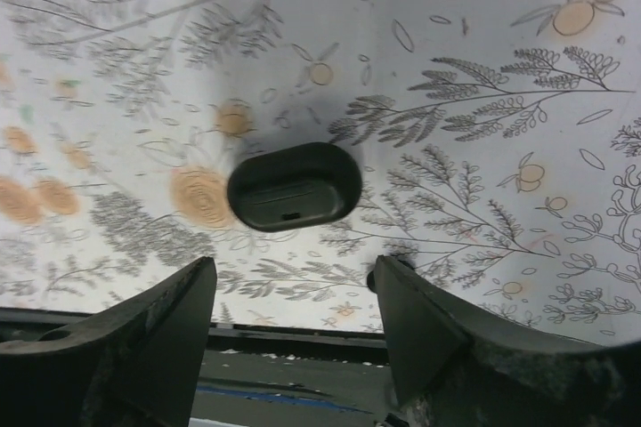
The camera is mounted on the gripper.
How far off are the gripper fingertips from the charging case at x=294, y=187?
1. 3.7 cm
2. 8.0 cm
1.
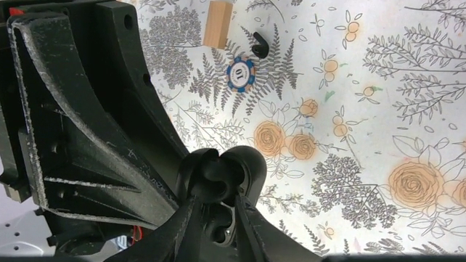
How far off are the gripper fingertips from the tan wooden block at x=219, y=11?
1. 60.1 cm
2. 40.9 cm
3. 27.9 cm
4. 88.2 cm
3.
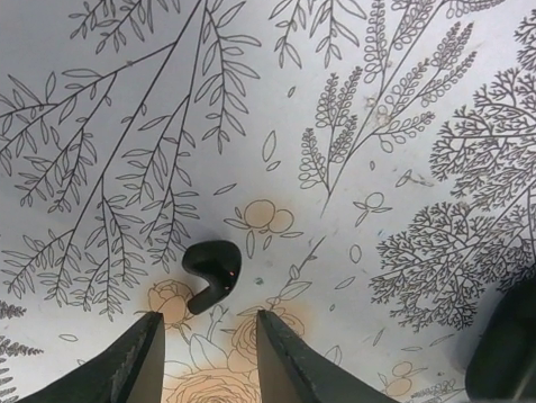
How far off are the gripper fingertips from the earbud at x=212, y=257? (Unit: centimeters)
2.0 cm.
